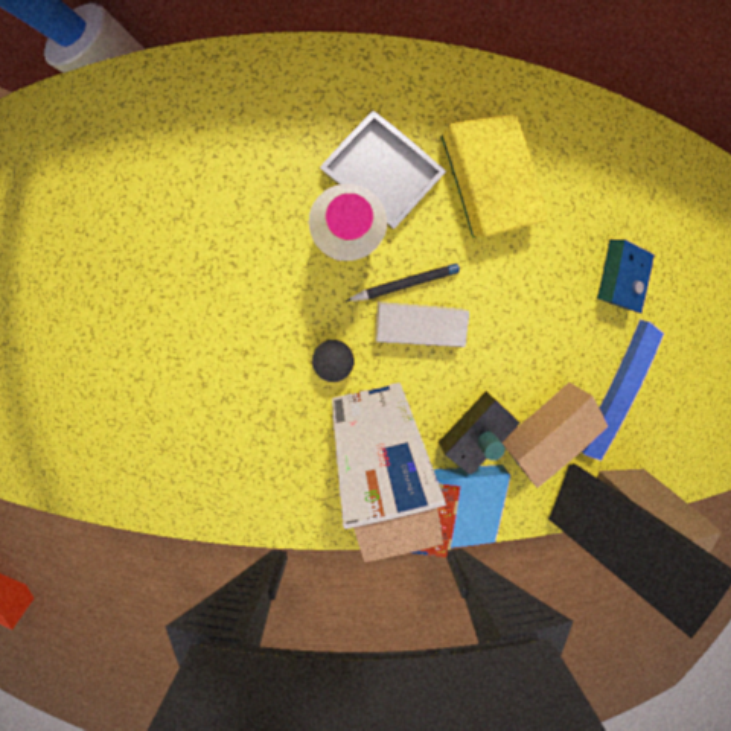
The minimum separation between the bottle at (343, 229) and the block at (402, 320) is 4.6cm.
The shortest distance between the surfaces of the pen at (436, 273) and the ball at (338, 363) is 3.6cm.
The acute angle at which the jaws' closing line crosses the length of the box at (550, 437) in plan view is 40°.
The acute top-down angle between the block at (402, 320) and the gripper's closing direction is 4°.
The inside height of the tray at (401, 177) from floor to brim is 1.4cm.
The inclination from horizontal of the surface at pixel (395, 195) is 0°.
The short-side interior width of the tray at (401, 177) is 6.6cm.
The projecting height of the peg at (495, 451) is 2.4cm.
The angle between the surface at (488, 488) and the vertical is 90°.
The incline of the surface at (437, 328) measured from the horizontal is 0°.
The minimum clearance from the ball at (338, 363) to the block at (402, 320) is 2.4cm.
